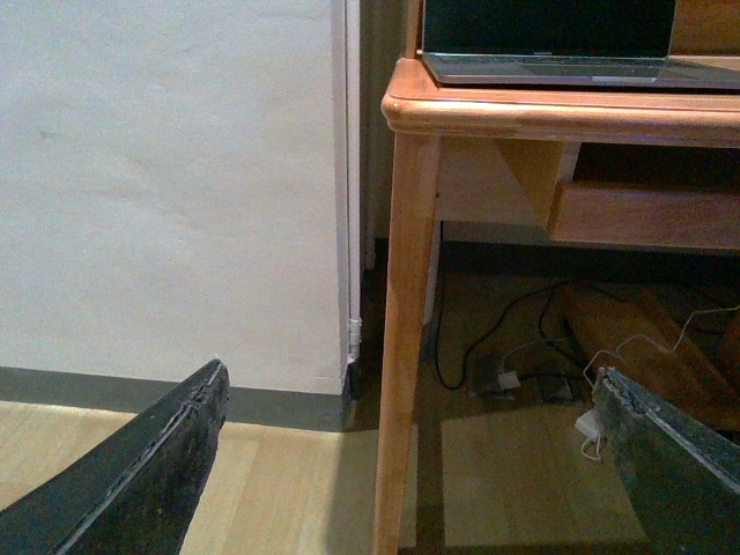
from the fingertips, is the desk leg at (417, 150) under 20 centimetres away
nope
